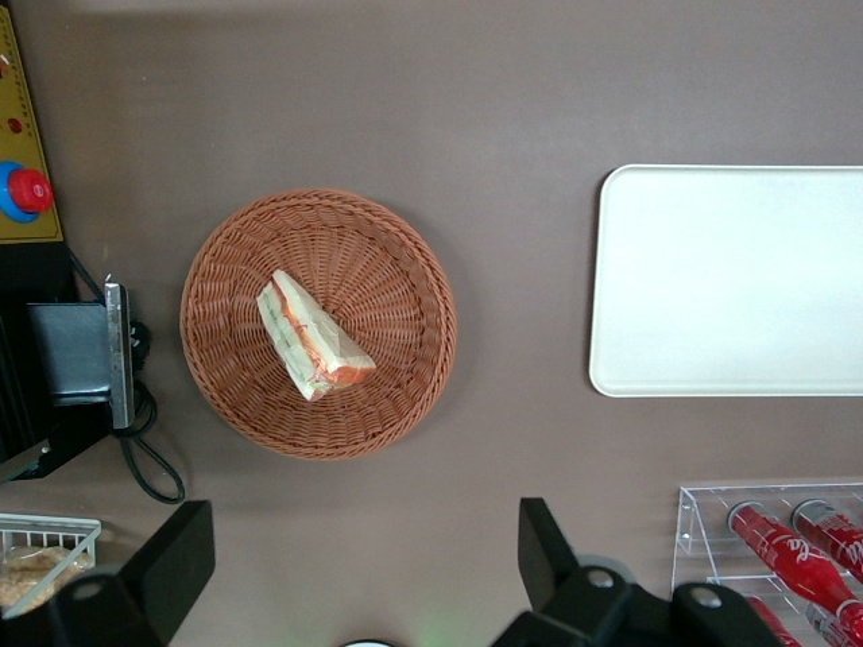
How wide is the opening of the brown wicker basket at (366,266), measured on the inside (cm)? approximately 27 centimeters
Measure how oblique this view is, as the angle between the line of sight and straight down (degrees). approximately 11 deg
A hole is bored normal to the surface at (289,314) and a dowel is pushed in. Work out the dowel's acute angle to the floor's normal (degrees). approximately 44 deg
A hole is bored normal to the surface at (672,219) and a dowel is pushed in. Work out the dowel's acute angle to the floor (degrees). approximately 90 deg
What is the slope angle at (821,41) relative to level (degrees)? approximately 0 deg
